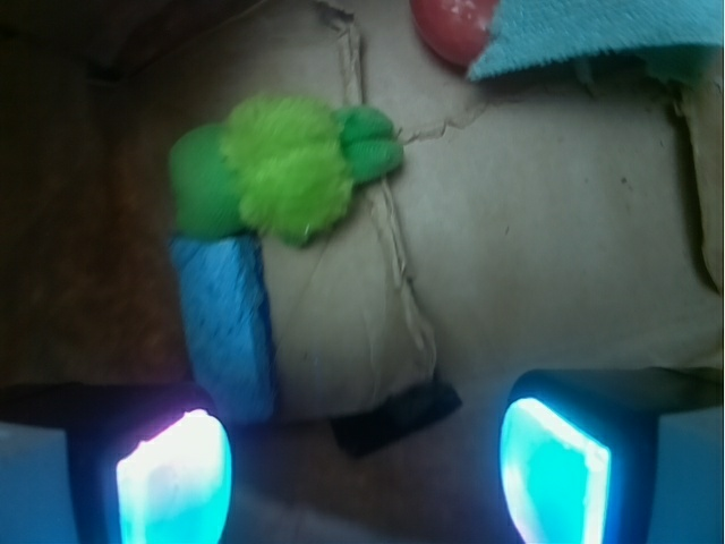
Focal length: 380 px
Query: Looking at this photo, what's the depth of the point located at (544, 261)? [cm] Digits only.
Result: 14.2
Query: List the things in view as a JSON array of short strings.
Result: ["green plush toy", "blue block", "red rounded object", "light blue cloth-like item", "small black piece", "cardboard surface", "two gripper fingers with glowing tips"]
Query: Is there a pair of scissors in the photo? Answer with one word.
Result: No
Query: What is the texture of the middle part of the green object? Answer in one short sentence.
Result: It looks fuzzy and fluffy.
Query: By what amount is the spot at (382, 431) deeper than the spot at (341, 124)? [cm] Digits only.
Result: 3.1
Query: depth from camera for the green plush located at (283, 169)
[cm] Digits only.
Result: 11.6
